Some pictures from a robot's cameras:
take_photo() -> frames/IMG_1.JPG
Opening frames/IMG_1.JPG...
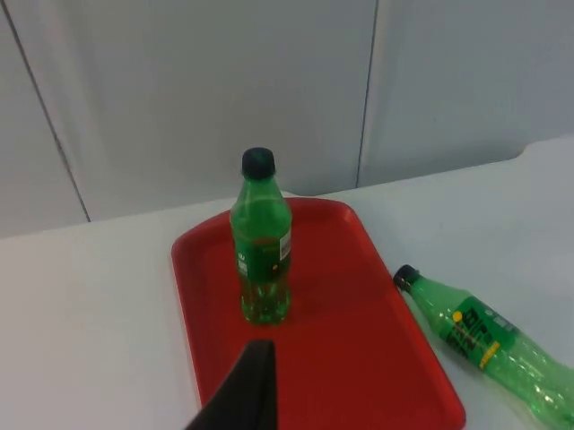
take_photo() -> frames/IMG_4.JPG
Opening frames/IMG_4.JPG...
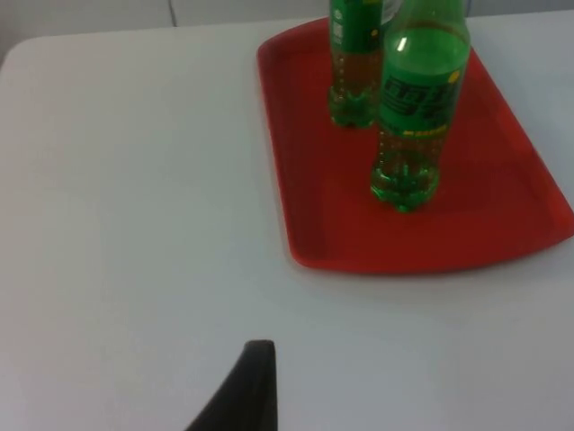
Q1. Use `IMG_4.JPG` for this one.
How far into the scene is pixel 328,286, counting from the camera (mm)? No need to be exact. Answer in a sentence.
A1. Seen from the camera, pixel 328,286 lies at a depth of 464 millimeters.

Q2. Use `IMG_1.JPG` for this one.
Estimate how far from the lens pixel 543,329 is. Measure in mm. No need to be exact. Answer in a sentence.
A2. The range from the camera to pixel 543,329 is 647 millimeters.

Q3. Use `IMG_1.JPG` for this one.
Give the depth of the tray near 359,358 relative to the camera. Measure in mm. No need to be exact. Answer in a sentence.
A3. Seen from the camera, the tray near 359,358 lies at a depth of 613 millimeters.

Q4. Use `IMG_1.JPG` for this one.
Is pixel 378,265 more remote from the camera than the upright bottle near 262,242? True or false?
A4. true

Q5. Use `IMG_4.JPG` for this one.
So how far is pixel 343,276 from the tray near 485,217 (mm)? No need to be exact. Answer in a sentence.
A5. Measured in 3D, the distance from pixel 343,276 to the tray near 485,217 is 147 millimeters.

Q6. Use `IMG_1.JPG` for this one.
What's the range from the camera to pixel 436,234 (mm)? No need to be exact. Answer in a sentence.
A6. Pixel 436,234 appears at a camera distance of 752 millimeters.

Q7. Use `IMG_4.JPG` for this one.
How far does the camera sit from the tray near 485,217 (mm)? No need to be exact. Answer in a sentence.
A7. The tray near 485,217 appears at a camera distance of 506 millimeters.

